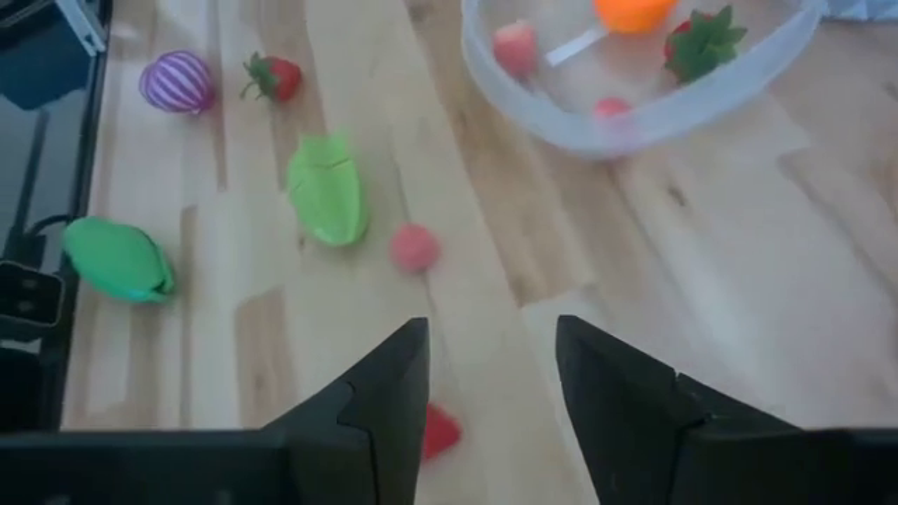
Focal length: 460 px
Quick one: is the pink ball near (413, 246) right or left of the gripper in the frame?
left
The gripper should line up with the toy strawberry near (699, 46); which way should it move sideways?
right
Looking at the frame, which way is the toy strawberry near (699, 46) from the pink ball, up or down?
up
